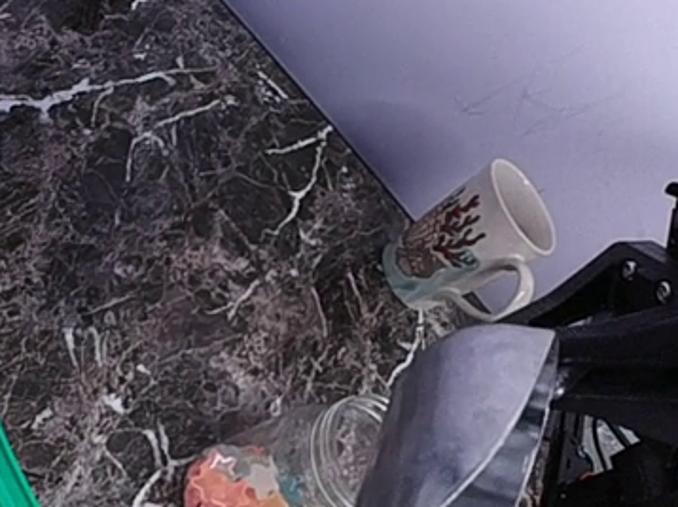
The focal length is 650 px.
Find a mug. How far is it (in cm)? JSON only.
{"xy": [495, 226], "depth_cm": 50.6}
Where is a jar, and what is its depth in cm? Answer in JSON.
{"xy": [271, 490], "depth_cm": 30.5}
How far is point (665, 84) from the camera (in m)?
0.569
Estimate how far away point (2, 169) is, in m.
0.374
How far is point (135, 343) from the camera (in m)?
0.381
